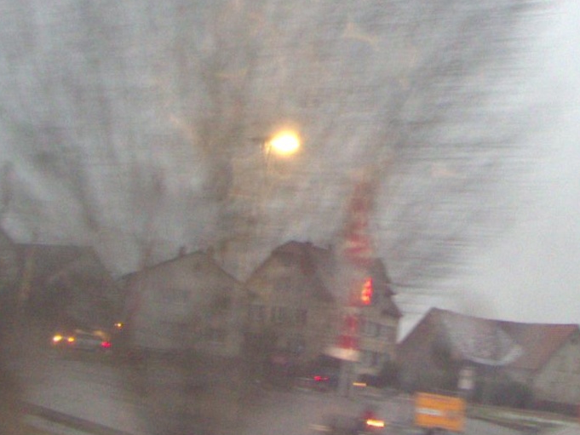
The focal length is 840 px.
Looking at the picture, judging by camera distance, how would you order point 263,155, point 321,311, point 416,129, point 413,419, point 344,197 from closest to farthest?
point 416,129
point 263,155
point 344,197
point 321,311
point 413,419

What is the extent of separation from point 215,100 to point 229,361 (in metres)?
2.00

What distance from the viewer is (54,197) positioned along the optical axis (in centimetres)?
697

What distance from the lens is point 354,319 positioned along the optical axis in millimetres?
6144

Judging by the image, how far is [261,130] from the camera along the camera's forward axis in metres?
5.94

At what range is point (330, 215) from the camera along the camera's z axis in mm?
5564

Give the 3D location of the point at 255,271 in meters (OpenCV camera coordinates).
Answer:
(-0.24, 0.39, 6.12)

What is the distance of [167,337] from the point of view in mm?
6334

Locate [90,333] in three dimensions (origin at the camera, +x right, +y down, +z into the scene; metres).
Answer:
(-1.46, 0.83, 6.30)

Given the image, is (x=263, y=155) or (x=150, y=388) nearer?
(x=263, y=155)

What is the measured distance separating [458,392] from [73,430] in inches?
781

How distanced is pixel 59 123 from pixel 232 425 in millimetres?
2479

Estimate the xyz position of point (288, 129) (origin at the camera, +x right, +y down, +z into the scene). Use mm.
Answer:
(1, -575, 6033)

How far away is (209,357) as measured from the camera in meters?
6.25

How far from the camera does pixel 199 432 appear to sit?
6392 millimetres

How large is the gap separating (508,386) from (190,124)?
76.6 metres

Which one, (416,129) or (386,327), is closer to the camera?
(416,129)

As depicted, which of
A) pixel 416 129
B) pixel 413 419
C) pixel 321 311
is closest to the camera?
pixel 416 129

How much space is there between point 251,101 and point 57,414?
19.9 m

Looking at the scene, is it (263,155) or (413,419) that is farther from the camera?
(413,419)

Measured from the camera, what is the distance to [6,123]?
6221mm

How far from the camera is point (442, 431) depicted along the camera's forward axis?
120 feet

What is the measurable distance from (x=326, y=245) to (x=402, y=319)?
3.01ft
